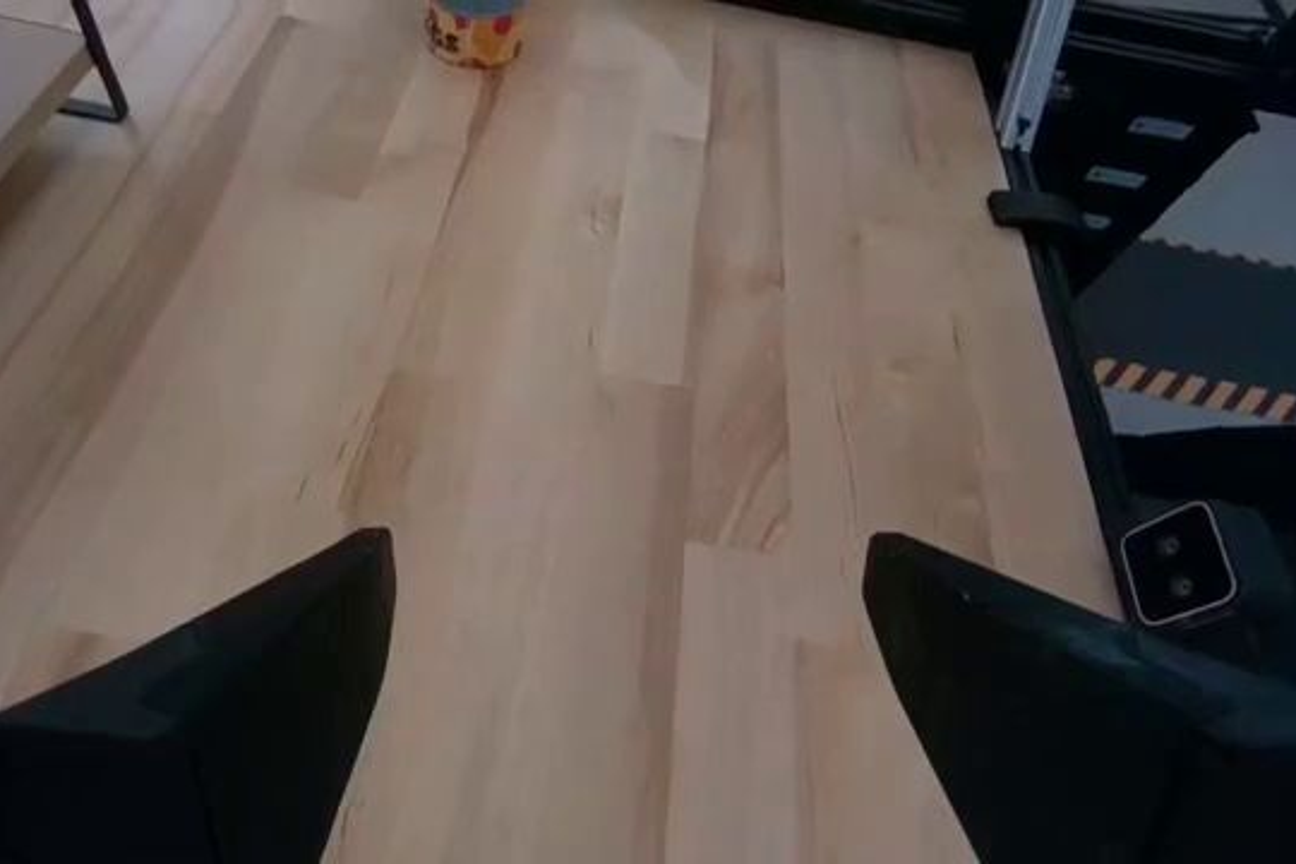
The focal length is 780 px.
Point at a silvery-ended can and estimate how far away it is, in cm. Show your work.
Location: (476, 51)
Edges: (428, 34), (519, 34)
Apparent span = 519 − 428 = 91 px
True span ≈ 5.6 cm
Depth = focal length × true span ÷ apparent span = 780 × 5.6 ÷ 91 = 48.0 cm
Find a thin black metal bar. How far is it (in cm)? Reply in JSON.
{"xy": [85, 109], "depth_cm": 41.6}
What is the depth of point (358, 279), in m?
0.382
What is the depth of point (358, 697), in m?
0.093
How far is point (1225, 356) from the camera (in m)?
1.676
